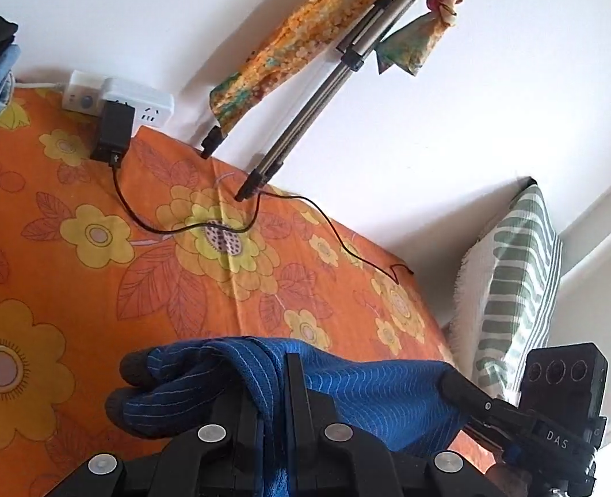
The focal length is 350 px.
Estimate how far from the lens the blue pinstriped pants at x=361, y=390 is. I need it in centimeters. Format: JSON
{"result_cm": 14.5}

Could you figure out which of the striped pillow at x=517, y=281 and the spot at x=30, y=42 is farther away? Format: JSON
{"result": "striped pillow at x=517, y=281"}

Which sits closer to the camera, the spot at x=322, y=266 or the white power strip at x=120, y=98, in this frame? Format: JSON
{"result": "white power strip at x=120, y=98"}

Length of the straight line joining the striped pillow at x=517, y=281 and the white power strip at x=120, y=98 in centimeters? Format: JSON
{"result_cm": 85.4}

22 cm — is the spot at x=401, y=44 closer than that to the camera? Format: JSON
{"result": false}

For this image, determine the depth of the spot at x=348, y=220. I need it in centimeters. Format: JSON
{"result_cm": 72.5}

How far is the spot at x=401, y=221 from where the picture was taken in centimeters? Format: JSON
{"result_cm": 77.2}

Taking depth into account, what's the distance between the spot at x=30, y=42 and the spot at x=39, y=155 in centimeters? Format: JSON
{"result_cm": 18.4}

